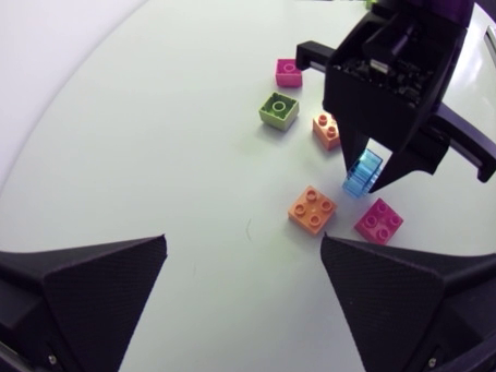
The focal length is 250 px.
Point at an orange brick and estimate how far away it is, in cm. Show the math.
Location: (312, 211)
Edges: (300, 225), (323, 195)
Apparent size = sqrt((323 - 300)^2 + (225 - 195)^2) = 38 px
True size ≈ 3.2 cm
Distance from the camera = focal length * true size / apparent size = 250 * 3.2 / 38 = 21.1 cm
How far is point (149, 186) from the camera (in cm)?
27.0
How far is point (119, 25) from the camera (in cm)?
52.6
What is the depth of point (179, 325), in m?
0.199
